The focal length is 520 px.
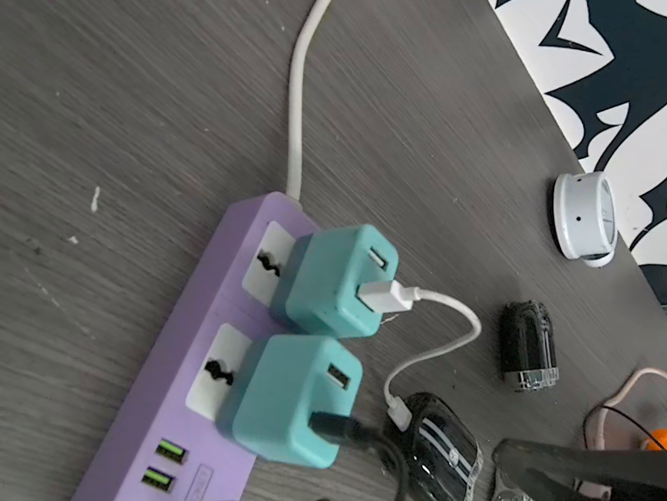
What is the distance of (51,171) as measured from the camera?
0.661 feet

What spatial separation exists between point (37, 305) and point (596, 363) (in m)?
0.581

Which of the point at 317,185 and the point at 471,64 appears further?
the point at 471,64

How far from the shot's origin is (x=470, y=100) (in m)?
0.445

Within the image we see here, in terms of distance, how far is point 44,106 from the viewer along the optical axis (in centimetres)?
20.2

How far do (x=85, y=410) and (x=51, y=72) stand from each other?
0.403 feet

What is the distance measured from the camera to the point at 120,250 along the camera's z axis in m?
0.216

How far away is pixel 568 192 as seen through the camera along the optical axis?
0.530 meters

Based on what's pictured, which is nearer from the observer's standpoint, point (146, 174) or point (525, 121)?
point (146, 174)

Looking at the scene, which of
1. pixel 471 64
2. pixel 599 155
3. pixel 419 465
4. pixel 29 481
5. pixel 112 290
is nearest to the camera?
pixel 29 481

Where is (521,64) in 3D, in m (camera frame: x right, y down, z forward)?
(0.199, -0.183, 0.536)

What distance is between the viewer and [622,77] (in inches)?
22.60

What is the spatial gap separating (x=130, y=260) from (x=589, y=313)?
54.0 centimetres

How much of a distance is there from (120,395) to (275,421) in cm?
7.1

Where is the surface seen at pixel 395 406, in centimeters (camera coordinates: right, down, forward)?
(3.7, 8.5, 29.9)

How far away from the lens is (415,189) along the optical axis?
0.372 m

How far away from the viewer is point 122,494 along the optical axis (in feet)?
0.577

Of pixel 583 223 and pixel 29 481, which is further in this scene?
pixel 583 223

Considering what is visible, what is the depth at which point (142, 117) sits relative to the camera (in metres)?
0.230

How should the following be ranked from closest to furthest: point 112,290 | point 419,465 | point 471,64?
point 112,290 < point 419,465 < point 471,64

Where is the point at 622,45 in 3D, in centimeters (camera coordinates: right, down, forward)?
(31.2, -20.6, 54.2)

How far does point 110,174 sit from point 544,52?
52.0 centimetres

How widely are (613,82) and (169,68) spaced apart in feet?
1.755
